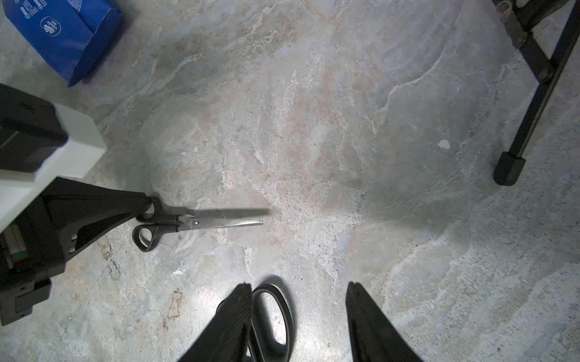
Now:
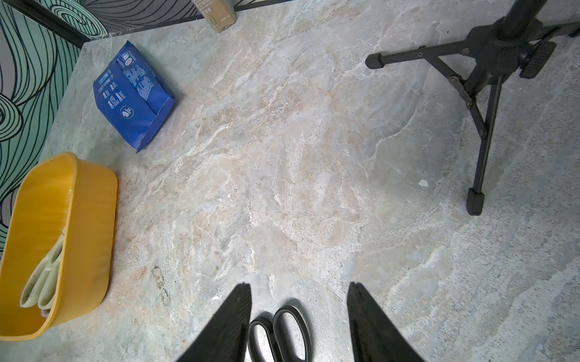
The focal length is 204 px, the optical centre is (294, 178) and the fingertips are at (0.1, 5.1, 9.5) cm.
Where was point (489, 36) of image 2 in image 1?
out of view
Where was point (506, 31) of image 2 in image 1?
out of view
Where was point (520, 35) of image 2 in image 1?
out of view
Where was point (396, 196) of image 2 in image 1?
[409, 159]
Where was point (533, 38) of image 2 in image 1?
out of view
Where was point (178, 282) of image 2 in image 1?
[130, 252]
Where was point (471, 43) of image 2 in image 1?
out of view
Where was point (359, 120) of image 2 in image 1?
[370, 60]
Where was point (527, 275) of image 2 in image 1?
[554, 257]
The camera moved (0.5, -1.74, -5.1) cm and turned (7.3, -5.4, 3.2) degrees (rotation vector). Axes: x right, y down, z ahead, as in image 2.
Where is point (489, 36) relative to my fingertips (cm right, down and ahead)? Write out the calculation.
In image 1: out of view, so can't triangulate
Depth by eye ≈ 14.1 cm
Right of the camera ≈ 13.5 cm
Down from the camera ≈ -9.3 cm
From the fingertips = (right, down, depth) - fingertips = (13.5, -9.3, 14.1) - (0.1, 5.1, 9.5) = (13.4, -14.4, 4.6) cm
Would the fingertips close on that exact spot? no
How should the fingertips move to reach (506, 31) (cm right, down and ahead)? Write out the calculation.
In image 1: out of view, so can't triangulate
Depth by eye ≈ 13.4 cm
Right of the camera ≈ 14.0 cm
Down from the camera ≈ -9.1 cm
From the fingertips = (right, down, depth) - fingertips = (14.0, -9.1, 13.4) - (0.1, 5.1, 9.5) = (13.9, -14.2, 3.9) cm
Would the fingertips close on that exact spot? no
